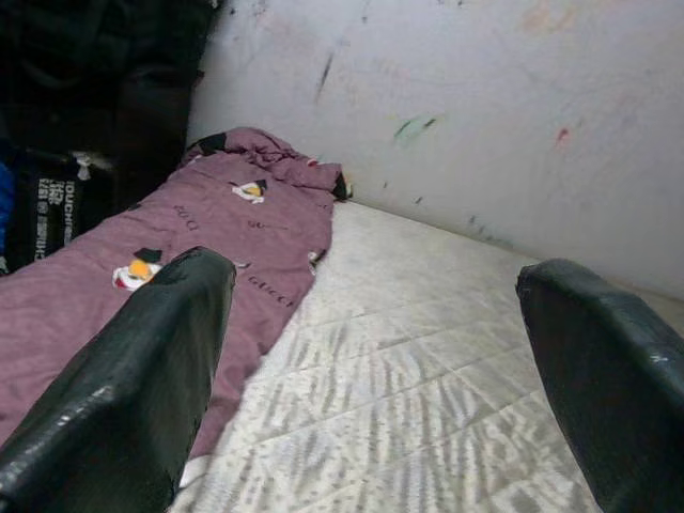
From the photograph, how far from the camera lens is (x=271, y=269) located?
0.83 metres

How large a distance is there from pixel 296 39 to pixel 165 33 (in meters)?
0.40

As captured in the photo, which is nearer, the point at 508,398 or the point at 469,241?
the point at 508,398

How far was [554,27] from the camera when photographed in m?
1.14

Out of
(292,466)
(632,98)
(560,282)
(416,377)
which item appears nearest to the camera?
(560,282)

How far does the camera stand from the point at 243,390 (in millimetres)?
575

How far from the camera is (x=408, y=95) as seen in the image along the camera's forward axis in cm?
124.6

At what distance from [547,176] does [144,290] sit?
1377 mm

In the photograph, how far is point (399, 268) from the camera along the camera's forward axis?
3.377 ft

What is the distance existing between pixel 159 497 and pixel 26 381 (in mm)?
529

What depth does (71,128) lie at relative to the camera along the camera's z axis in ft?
3.36

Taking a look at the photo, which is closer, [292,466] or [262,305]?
[292,466]

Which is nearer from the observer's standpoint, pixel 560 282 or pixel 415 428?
pixel 560 282

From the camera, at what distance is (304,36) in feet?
4.01

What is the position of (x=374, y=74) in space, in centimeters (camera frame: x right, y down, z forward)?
(9.1, -50.2, 123.6)

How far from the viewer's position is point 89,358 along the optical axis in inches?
2.37

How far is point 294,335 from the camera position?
0.71 meters

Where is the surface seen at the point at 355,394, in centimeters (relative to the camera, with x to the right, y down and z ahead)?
(1.9, 20.7, 62.7)

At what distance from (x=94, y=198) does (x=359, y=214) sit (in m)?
0.71

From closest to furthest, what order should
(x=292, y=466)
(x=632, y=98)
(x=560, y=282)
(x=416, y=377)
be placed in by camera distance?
(x=560, y=282), (x=292, y=466), (x=416, y=377), (x=632, y=98)

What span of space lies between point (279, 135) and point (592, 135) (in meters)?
0.90

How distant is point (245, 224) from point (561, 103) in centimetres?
92.3

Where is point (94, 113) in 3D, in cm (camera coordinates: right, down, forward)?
(-57.3, -31.7, 100.4)
